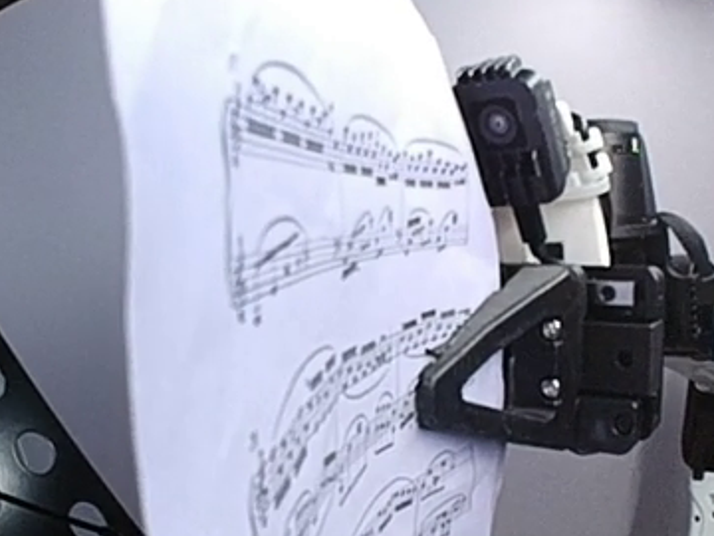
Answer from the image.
(1) Estimate the distance between the camera and the spot at pixel 74,187. Reply in plain English.
Solution: About 27.3 inches from the camera.
(2) The spot at pixel 28,358 — depth? Reply in plain English.
Solution: The spot at pixel 28,358 sits about 30.1 inches away.
(3) In this picture, how far from the camera is the spot at pixel 78,4? Reply in plain English.
Solution: Looks like 25.2 inches.
(4) The spot at pixel 74,187 is how far from the spot at pixel 78,4? Reply in plain English.
Solution: I get 8.1 inches.
(5) Okay, the spot at pixel 478,229 versus the spot at pixel 409,265: which one's closer to the camera? Reply in plain English.
Solution: Closer: the spot at pixel 409,265
